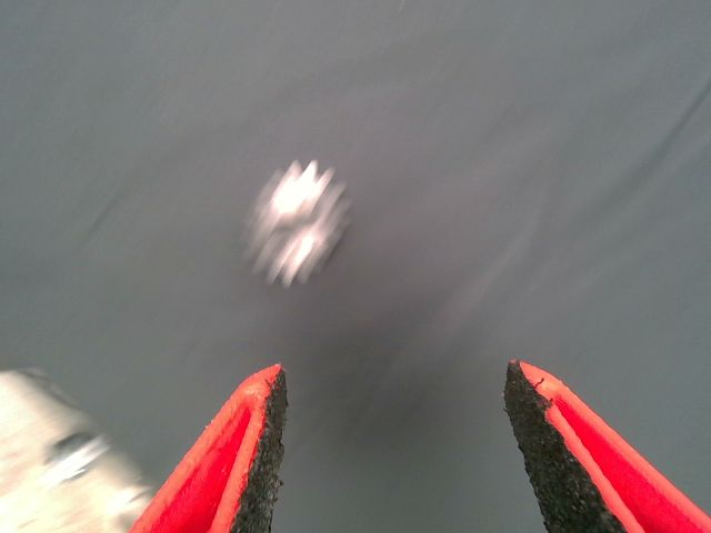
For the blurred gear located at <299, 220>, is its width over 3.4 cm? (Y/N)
Y.
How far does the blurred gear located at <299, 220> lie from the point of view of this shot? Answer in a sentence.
In this image, the depth of the blurred gear located at <299, 220> is roughly 21.5 cm.
